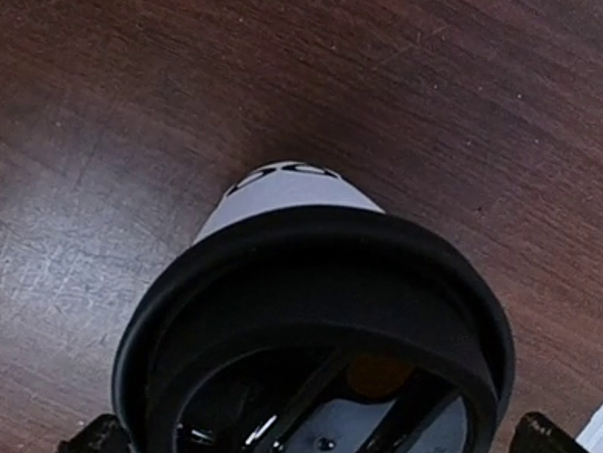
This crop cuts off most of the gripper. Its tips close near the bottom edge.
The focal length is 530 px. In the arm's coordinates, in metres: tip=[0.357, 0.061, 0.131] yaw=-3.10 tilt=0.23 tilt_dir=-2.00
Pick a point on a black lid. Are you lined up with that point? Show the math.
Black lid: at (316, 361)
Where the gripper would land: (320, 447)
Offset right in the picture ≈ 0.000 m
Offset up in the picture ≈ 0.022 m
Picture right, in the arm's axes = (cos(yaw), sin(yaw)) = (cos(-3.10), sin(-3.10)) = (-0.999, -0.042)
Picture up, in the arm's axes = (-sin(yaw), cos(yaw)) = (0.042, -0.999)
Move = offset right * picture right + offset up * picture up = 0.000 * (-0.999, -0.042) + 0.022 * (0.042, -0.999) = (0.001, -0.022) m
New position = tip + move = (0.357, 0.061) + (0.001, -0.022) = (0.358, 0.039) m
Distance to move = sqrt(0.001^2 + (-0.022)^2) = 0.022 m
Lined up (within 0.02 m)? 0.022 >= 0.02, so no
